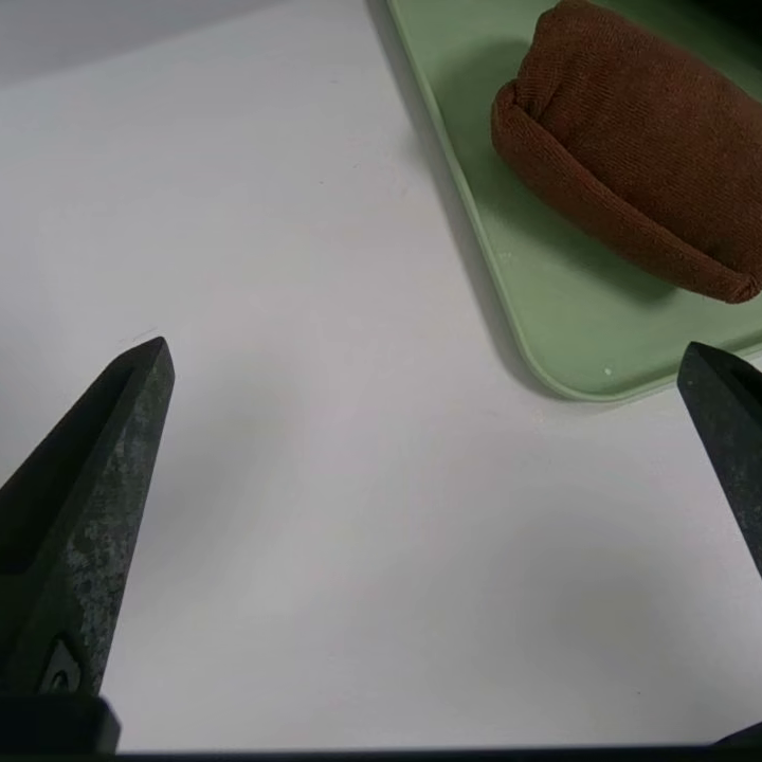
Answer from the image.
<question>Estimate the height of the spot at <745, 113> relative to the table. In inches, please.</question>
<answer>Measured up from the table, the spot at <745, 113> is at 2.4 inches.</answer>
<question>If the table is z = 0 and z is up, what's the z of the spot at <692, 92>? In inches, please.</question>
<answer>The spot at <692, 92> is 2.6 inches above the table.</answer>
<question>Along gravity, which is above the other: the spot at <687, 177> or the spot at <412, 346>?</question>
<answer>The one that's higher is the spot at <687, 177>.</answer>
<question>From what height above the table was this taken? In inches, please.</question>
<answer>The camera is 11.2 inches above the table.</answer>
